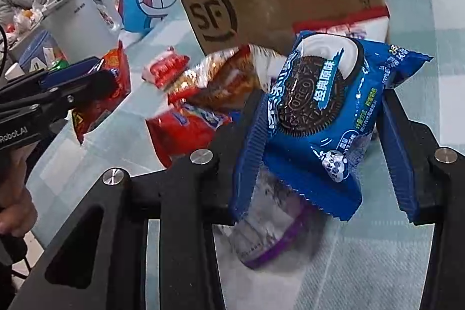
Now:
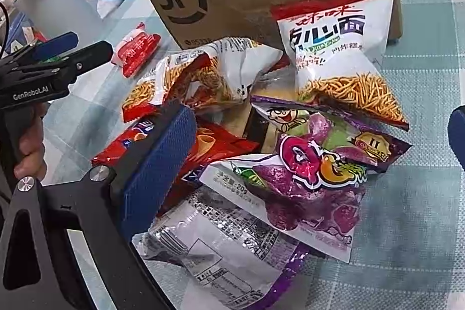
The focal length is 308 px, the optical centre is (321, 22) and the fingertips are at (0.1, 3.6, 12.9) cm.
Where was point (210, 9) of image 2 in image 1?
[239, 30]
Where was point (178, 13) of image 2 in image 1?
[213, 32]
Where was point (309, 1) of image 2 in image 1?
[321, 23]
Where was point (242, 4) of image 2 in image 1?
[266, 26]
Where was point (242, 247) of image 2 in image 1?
[263, 194]
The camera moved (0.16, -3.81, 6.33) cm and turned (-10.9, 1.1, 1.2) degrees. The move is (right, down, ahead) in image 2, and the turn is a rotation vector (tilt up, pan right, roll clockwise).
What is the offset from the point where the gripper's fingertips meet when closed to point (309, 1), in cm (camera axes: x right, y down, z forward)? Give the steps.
Same point in image 1: (321, 23)
Lens distortion: small
With the camera's turn undone = (321, 23) rotated by (10.9, -1.1, -1.2) degrees = (314, -36)
Shift in y = -36 − 1 = -37 px
Pixels from centre = -36 − 22 = -58 px
Depth = (focal length × move down − pixels from centre × move ahead) / shift = (308 × (-3.81) − (-58) × 6.33) / (-37) = (-1173.48 − (-367.14)) / (-37) = -806.34 / (-37) = 21.8 cm
Right of the camera = (x − centre x) × depth / focal length = (309 − 321) × 21.8 / 308 = -0.8 cm
Down from the camera = (y − centre y) × depth / focal length = (1 − 22) × 21.8 / 308 = -1.5 cm
From the fingertips = (right, down, depth) − fingertips = (-0.8, -1.5, 21.8) − (0.1, 3.6, 12.9) = (-0.9, -5.1, 8.9) cm
Between the fingers? no
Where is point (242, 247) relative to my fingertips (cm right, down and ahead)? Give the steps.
Same point in image 1: (263, 194)
Lens distortion: too large to triangulate
Estimated depth ≈ 12.0 cm
Right of the camera ≈ -4.0 cm
Down from the camera ≈ 11.3 cm
From the fingertips = (right, down, depth) − fingertips = (-4.0, 11.3, 12.0) − (0.1, 3.6, 12.9) = (-4.1, 7.7, -0.9) cm
Between the fingers? no
